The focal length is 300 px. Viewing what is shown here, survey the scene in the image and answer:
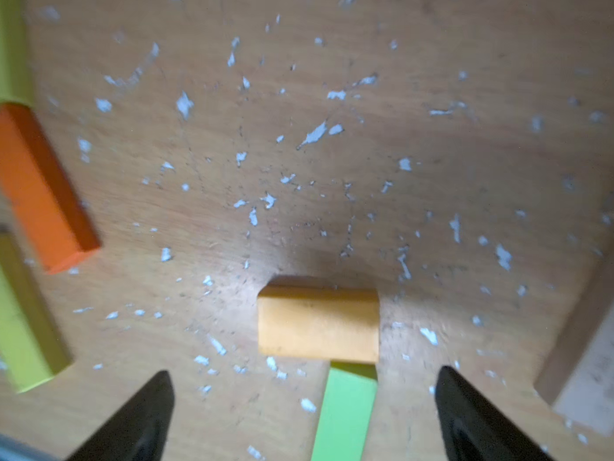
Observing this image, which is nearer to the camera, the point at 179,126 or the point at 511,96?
the point at 511,96

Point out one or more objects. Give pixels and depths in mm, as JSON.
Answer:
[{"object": "short orange-yellow block", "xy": [318, 323], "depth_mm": 144}, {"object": "light green plank", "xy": [344, 422], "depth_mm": 155}]

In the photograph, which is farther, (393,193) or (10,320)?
(10,320)

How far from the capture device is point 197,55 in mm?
147

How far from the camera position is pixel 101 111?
0.159 m

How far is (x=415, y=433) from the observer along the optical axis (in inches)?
6.39

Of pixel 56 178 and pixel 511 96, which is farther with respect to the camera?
pixel 56 178

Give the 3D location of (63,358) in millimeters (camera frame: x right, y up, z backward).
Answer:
(-155, -75, -187)

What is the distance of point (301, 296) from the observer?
146 millimetres

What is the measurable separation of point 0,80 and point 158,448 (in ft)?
0.641

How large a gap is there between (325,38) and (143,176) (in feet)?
0.387

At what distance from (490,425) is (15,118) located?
0.801 feet

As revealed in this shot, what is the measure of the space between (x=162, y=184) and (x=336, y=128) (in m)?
0.099

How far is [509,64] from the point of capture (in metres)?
0.130

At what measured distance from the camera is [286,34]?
0.459ft

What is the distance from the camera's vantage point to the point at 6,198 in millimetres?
177

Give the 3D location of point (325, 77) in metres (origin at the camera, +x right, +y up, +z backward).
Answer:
(0.009, 0.070, -0.141)

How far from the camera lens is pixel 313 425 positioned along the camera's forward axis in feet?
0.559
